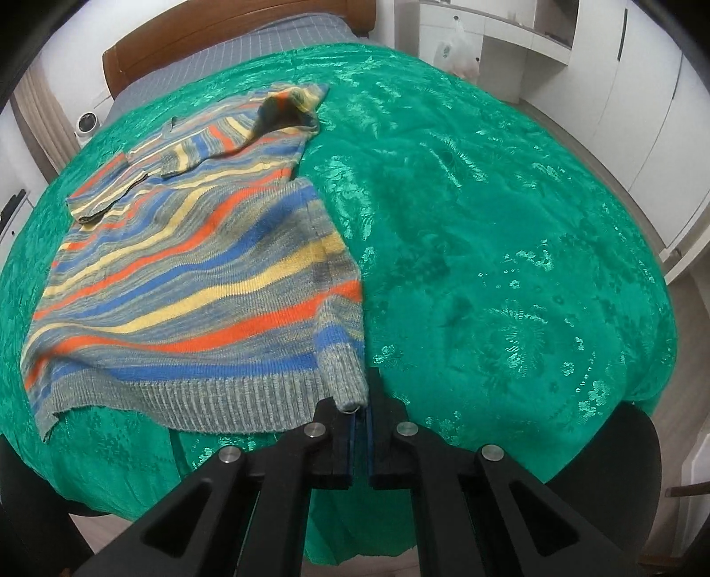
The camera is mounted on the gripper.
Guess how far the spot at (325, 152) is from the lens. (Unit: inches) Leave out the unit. 8.3
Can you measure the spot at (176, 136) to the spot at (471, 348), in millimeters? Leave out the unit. 459
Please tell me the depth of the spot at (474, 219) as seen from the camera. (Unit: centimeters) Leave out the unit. 16.5
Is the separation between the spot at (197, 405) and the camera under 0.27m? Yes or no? yes
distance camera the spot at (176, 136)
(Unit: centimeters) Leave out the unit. 28.5
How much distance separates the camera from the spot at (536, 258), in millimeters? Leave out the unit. 143
